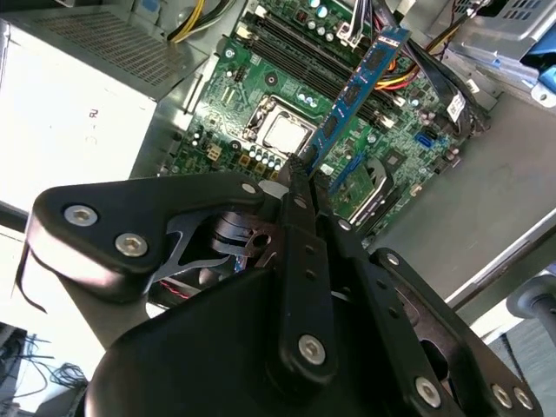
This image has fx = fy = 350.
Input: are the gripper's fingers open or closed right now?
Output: closed on something thin
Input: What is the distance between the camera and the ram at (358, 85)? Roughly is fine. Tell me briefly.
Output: Along the camera's viewing axis, the ram at (358, 85) is 15 cm out.
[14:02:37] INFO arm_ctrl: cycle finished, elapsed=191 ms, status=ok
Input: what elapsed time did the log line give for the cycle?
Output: the log gives an elapsed time of 191 ms.
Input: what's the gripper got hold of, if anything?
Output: a blue ram stick
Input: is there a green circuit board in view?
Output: yes, there is
